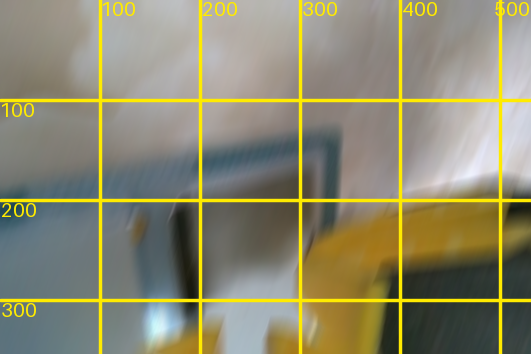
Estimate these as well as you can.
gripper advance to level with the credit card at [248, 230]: 3 cm
